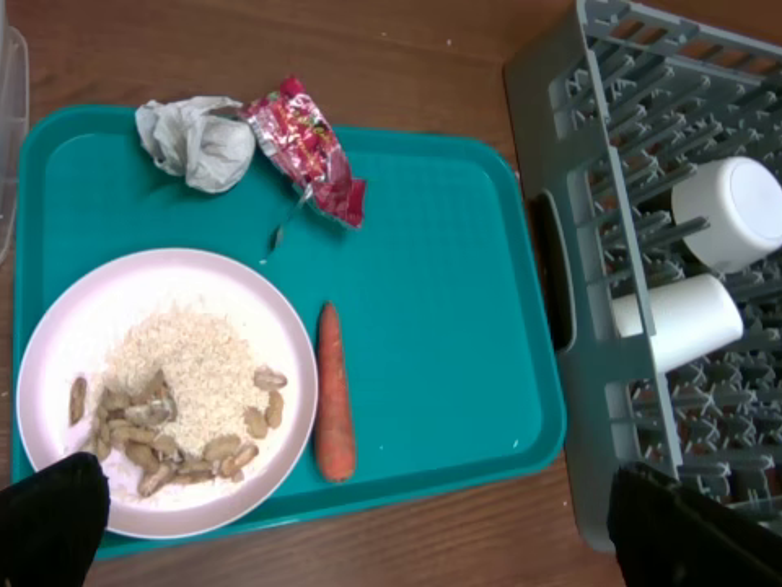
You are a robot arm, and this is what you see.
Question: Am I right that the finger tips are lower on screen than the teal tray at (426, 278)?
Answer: Yes.

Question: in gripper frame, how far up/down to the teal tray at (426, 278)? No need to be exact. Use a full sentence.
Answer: The gripper's vertical error to the teal tray at (426, 278), expressed in its own frame, is 12 centimeters down.

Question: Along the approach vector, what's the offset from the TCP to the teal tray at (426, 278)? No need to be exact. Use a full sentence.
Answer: Along where the gripper points, the separation between its tips and the teal tray is 35 centimeters.

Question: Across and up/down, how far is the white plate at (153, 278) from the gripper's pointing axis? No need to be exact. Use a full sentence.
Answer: The in-plane displacement from the gripper axis to the white plate at (153, 278) amounts to 14 centimeters left and 8 centimeters down.

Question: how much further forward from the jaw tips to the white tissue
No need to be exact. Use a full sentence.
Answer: The fingertips would draw even with the white tissue after a forward move of 30 centimeters.

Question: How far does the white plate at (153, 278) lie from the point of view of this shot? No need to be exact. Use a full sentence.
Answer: The white plate is at a depth of 36 centimeters.

